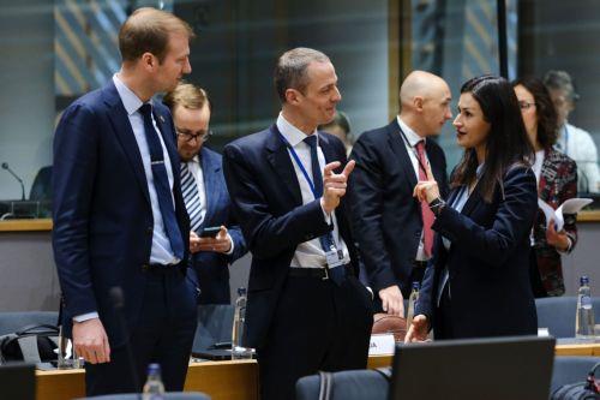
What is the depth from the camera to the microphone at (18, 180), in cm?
1289.9
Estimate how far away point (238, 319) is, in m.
8.72
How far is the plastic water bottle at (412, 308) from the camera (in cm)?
885.6
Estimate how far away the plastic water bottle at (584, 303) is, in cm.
917.1
